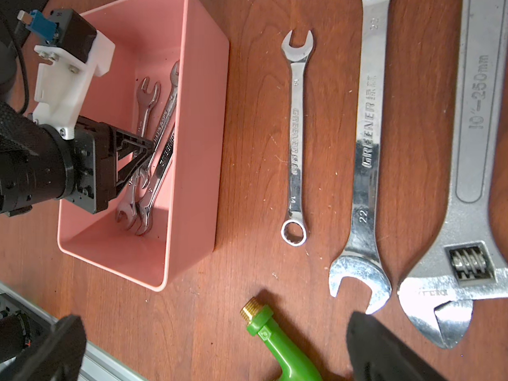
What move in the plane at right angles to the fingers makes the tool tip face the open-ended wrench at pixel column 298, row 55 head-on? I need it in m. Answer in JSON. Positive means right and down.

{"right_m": 0.067, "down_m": -0.065}

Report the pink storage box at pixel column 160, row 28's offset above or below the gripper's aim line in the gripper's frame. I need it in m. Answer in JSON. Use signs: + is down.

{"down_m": -0.085}

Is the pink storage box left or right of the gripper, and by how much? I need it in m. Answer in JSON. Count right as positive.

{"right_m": -0.066}

